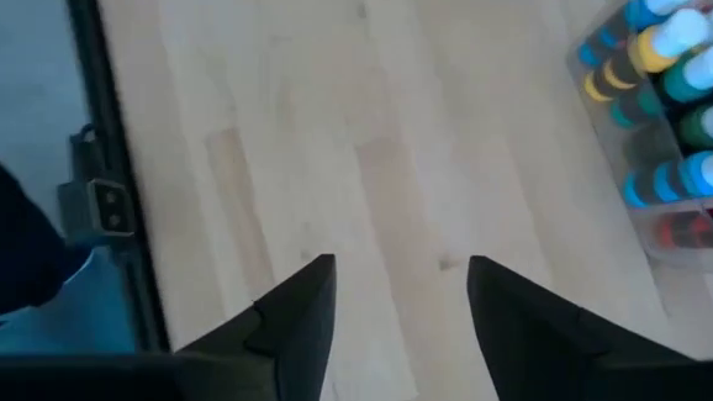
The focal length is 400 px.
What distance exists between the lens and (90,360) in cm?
3.6

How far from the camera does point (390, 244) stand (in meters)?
0.353

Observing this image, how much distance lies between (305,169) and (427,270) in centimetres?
14.0

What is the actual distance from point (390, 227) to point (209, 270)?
161 mm

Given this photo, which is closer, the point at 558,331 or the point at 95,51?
the point at 558,331

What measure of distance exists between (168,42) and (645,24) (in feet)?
1.326

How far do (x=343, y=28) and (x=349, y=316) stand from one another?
0.863 ft

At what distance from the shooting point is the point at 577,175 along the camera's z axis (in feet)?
1.200

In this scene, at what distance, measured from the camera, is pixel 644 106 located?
1.024ft

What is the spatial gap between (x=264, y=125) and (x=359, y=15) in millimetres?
138

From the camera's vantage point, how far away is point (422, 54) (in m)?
0.377

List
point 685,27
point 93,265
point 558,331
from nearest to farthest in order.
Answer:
point 558,331 < point 685,27 < point 93,265

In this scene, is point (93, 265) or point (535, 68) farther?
point (535, 68)

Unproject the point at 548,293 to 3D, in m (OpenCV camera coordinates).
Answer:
(0.039, 0.019, 0.080)

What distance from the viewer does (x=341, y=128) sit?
0.366 metres

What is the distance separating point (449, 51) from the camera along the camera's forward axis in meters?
0.378

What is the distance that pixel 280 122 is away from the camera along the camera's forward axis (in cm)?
36.5

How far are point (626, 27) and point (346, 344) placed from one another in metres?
0.349

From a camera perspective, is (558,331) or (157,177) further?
(157,177)

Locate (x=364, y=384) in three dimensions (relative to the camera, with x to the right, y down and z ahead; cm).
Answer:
(0.7, 15.5, 33.6)

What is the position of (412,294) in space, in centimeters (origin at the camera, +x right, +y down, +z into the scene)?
(4.9, 8.2, 34.7)

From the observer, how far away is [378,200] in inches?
14.09

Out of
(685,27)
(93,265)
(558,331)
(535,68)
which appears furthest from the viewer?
(535,68)
